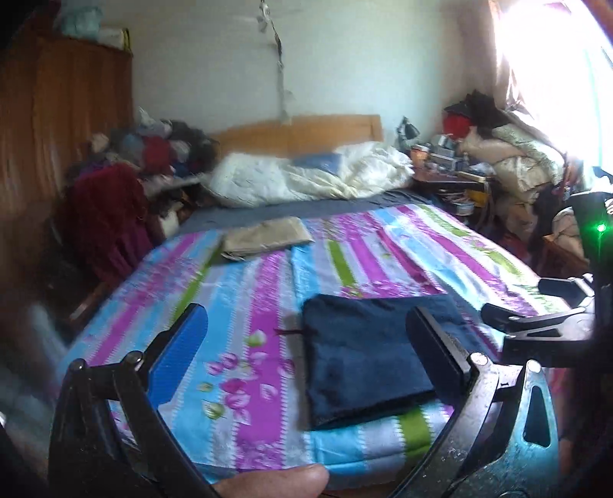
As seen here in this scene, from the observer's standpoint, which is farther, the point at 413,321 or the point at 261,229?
the point at 261,229

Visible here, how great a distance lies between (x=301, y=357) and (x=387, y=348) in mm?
160

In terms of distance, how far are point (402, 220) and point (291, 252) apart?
528 millimetres

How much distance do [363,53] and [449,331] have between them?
2145 millimetres

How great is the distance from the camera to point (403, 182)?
4.608 feet

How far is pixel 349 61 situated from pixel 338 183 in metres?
1.20

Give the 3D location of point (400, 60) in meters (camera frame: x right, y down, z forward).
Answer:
(0.878, -1.646, 1.507)

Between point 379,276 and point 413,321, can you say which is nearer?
point 413,321

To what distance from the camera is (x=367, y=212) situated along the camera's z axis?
44.48 inches

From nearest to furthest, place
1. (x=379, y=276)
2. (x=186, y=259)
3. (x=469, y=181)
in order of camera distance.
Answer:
1. (x=379, y=276)
2. (x=186, y=259)
3. (x=469, y=181)

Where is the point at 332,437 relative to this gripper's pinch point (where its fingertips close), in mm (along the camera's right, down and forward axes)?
(42, 240, 119)

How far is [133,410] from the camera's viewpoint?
0.136ft

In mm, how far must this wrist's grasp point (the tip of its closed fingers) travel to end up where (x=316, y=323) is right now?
338

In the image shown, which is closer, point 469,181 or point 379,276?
point 379,276

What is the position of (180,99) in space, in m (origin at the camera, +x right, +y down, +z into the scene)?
(-1.082, -1.271, 1.585)

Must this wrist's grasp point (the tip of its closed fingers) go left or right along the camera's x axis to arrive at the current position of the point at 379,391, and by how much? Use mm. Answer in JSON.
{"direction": "right", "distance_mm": 114}

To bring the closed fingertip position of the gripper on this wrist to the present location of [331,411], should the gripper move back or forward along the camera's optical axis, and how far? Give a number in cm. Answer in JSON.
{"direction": "forward", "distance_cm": 14.3}

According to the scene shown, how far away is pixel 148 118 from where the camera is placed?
1.33m

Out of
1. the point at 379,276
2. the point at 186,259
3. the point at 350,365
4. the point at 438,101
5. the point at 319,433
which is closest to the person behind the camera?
the point at 319,433

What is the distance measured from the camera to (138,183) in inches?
43.66

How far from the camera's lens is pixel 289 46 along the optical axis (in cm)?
145.2

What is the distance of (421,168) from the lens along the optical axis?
161.0cm

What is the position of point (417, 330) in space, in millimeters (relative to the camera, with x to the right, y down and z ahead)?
(51, 39, 92)

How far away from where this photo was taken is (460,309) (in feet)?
1.44

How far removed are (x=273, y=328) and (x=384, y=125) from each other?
1940mm

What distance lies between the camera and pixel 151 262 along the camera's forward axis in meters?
0.84

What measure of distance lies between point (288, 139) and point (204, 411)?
186.6cm
